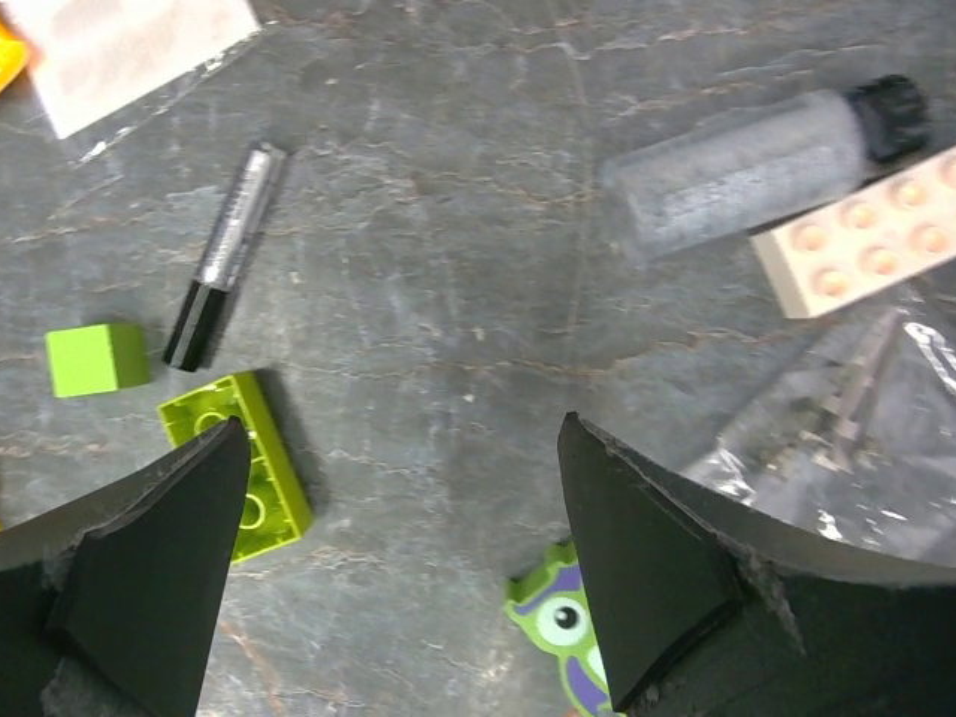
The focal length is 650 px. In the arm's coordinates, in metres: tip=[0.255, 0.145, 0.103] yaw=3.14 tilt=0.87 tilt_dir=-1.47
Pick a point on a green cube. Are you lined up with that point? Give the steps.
Green cube: pixel (97, 357)
Going straight down, the gripper lands at: (436, 398)
Gap right in the picture ≈ -0.120 m
Gap up in the picture ≈ 0.016 m
Picture right, in the arm's axes = (cos(yaw), sin(yaw)) = (cos(3.14), sin(3.14)) = (-1.000, 0.002)
Picture up, in the arm's axes = (-sin(yaw), cos(yaw)) = (-0.002, -1.000)
Move = gap right * picture right + gap up * picture up = -0.120 * (-1.000, 0.002) + 0.016 * (-0.002, -1.000) = (0.120, -0.016) m
Goal = tip + move = (0.255, 0.145) + (0.120, -0.016) = (0.375, 0.129) m
Length of the move = sqrt(0.120^2 + (-0.016)^2) = 0.121 m
Lined up (within 0.02 m)? 0.121 >= 0.02, so no
